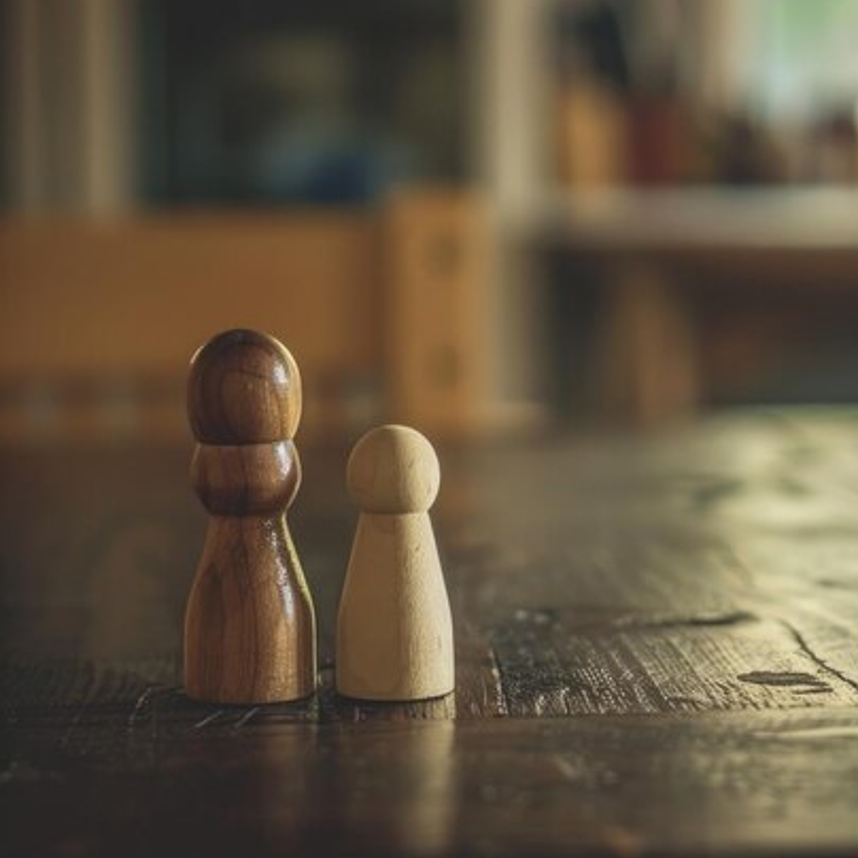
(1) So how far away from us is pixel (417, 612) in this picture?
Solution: 57.7 cm.
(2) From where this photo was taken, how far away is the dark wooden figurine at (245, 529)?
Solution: 57.8 cm.
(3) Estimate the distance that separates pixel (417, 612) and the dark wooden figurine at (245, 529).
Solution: 3.9 cm.
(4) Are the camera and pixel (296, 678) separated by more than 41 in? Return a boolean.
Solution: False
